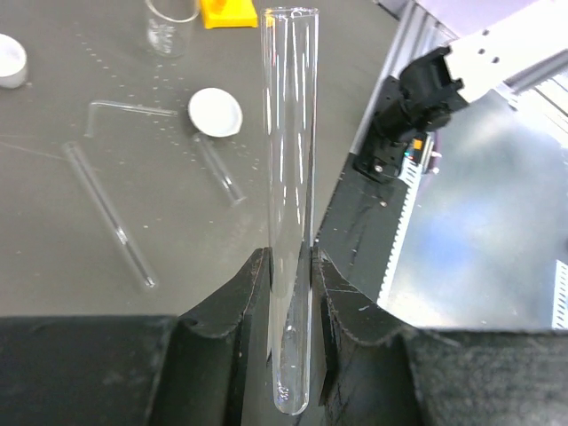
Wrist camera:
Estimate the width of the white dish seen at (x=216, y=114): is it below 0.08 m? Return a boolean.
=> true
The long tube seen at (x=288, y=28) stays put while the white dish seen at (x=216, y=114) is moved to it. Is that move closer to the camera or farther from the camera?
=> closer
